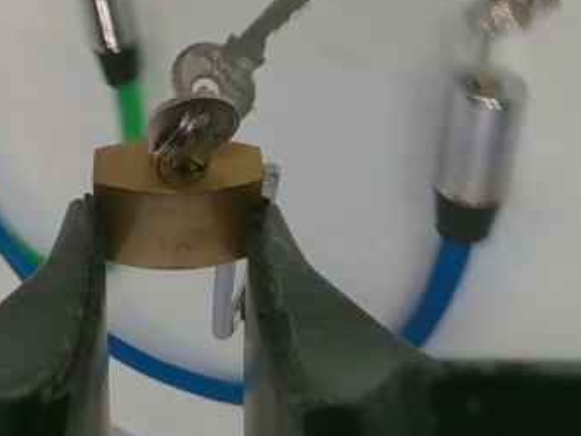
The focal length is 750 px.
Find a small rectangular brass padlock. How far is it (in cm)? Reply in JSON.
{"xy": [177, 229], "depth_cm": 12.7}
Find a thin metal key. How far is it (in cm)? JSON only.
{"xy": [213, 66], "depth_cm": 12.7}
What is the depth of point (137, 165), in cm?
13.5
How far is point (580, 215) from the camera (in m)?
0.25
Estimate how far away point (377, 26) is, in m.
0.27
